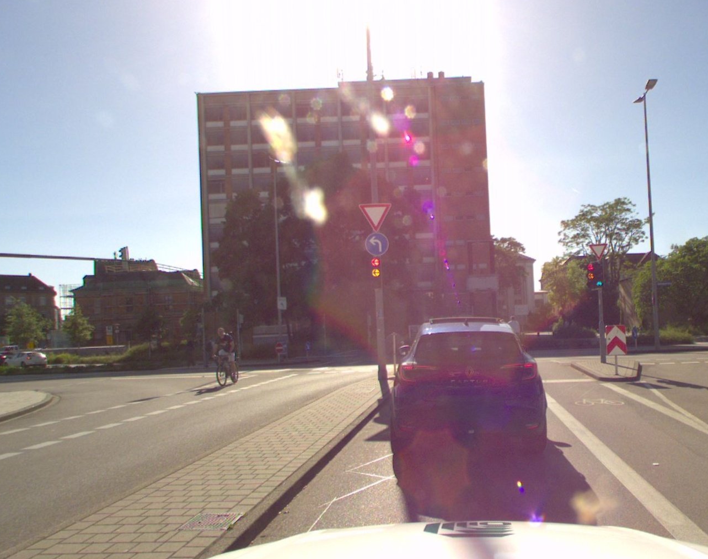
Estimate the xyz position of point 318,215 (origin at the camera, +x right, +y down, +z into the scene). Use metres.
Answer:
(-2.94, -6.01, 53.71)

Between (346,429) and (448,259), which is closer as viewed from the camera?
(346,429)

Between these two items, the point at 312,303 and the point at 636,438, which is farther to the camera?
the point at 312,303

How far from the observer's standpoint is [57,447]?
27.8 ft

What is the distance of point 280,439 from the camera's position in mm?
6834

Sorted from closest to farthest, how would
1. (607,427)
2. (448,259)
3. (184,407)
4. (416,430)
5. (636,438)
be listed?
(416,430), (636,438), (607,427), (184,407), (448,259)

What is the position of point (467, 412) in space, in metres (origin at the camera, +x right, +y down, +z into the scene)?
(1.23, 1.41, 5.54)

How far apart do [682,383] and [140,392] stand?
15.0m

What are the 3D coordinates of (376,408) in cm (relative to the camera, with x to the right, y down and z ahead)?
(43, 219, 913)

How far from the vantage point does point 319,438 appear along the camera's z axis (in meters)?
6.72

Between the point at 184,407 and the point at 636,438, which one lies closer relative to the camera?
the point at 636,438

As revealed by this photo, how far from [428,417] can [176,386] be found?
14.2 metres

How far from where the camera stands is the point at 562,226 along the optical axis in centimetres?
6533

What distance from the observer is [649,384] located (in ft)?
35.8

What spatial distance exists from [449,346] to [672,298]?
42.3 m

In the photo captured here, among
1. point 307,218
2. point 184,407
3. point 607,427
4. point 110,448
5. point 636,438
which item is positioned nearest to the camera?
point 636,438

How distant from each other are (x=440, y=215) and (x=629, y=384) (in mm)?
69897

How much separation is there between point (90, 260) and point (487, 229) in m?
59.8

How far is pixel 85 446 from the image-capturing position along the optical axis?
8189 millimetres

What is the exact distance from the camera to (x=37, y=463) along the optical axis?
24.3ft

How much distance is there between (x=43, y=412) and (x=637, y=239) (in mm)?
61852

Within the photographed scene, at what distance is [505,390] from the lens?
5.52 metres

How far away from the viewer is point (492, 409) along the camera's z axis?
547 cm
